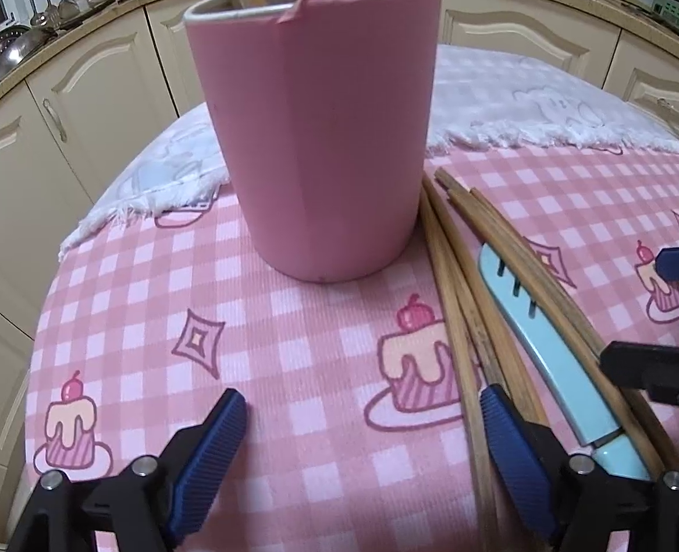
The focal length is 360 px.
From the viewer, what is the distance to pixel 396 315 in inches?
5.50

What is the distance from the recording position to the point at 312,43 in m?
0.07

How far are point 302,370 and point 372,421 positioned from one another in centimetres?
3.2

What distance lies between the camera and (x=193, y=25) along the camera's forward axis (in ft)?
0.24

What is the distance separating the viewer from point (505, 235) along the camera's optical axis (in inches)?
6.03

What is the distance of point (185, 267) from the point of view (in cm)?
16.2

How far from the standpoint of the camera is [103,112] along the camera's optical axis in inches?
31.33

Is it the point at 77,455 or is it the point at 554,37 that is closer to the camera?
the point at 77,455

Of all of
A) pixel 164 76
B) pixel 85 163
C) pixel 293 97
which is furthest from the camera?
pixel 164 76

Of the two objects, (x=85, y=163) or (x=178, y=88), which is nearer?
(x=85, y=163)

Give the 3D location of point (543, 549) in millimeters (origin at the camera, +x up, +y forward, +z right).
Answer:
(-92, 80, 68)

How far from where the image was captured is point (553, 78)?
27.2 cm

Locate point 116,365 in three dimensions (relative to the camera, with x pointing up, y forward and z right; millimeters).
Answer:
(-38, 133, -100)

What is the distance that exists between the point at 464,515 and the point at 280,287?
0.376 ft

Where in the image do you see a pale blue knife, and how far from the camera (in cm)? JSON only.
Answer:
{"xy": [550, 350], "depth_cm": 11.9}

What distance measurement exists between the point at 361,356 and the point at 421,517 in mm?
63

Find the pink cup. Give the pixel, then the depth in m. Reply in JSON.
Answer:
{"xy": [317, 140], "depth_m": 0.095}

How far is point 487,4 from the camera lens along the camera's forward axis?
508 mm

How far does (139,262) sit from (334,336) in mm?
111
